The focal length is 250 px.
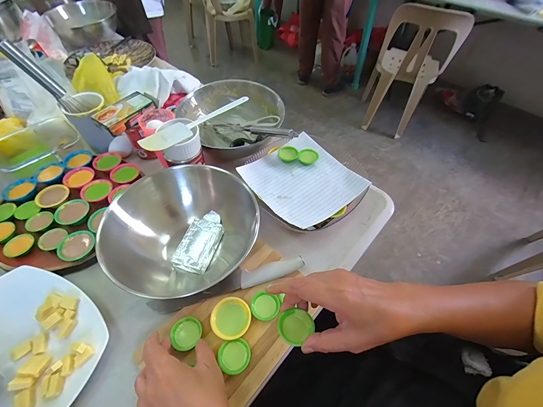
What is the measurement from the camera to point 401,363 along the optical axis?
364mm

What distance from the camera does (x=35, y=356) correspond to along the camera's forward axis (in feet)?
1.147

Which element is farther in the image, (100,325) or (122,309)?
(122,309)

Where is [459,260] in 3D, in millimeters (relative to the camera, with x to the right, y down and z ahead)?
(937, 284, 1270)

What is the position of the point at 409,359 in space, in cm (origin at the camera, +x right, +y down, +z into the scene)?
(19.3, 21.9, 35.7)

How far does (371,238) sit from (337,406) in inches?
10.95

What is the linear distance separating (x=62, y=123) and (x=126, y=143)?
181 millimetres

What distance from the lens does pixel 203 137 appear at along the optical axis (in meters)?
0.642

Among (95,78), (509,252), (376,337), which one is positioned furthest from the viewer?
(509,252)

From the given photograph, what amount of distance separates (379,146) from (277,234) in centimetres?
156.9

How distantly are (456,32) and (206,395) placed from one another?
5.995 ft

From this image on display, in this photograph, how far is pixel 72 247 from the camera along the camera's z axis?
1.432 feet

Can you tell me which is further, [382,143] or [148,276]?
[382,143]

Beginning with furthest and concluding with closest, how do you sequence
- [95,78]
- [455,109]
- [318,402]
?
[455,109]
[95,78]
[318,402]

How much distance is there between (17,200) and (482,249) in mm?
1776

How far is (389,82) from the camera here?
5.560 ft

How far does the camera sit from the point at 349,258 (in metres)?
0.474

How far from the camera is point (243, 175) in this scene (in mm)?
513

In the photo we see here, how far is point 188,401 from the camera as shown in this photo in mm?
261

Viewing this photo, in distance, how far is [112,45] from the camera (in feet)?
2.972

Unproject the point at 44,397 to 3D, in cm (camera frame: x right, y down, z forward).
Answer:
(-28.8, 24.6, 32.4)

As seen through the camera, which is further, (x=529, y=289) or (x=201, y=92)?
(x=201, y=92)

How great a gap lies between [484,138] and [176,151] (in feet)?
7.206
